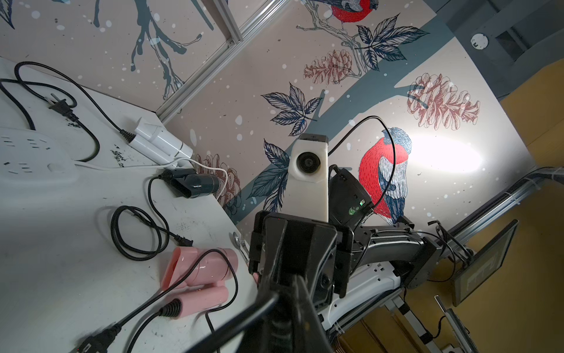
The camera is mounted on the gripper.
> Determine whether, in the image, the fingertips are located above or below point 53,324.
above
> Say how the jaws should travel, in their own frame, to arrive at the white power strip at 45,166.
33.7 cm to the left, 3.2 cm down and 19.5 cm forward
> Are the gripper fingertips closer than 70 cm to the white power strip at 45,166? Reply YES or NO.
YES
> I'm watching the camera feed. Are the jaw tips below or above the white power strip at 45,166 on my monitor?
below
